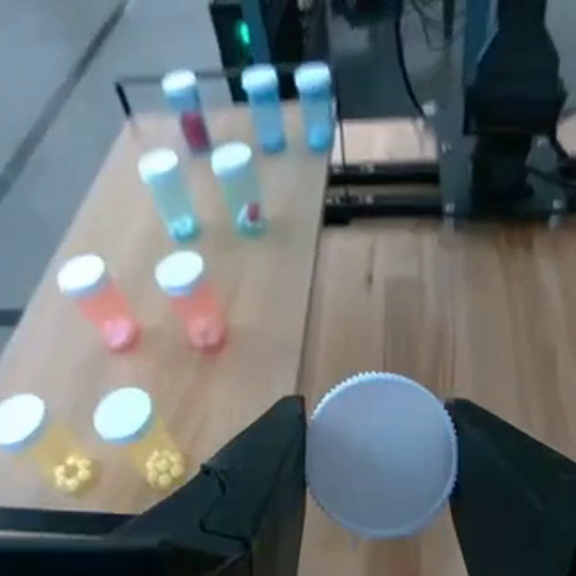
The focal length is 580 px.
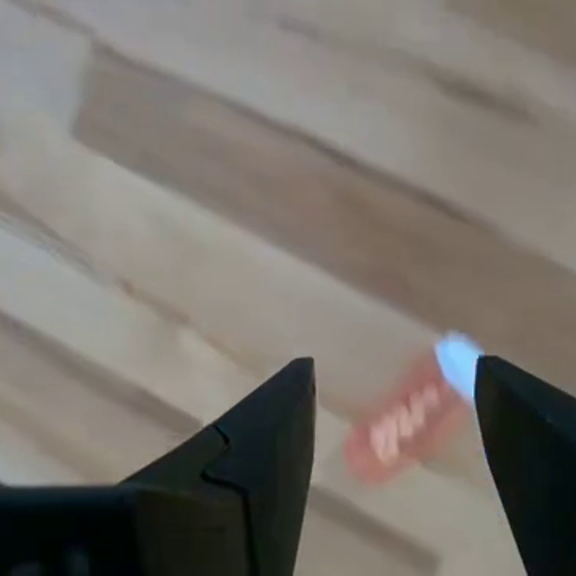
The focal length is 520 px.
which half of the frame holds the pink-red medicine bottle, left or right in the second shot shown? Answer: right
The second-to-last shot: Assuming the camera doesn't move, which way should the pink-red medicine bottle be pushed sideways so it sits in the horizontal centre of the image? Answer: right
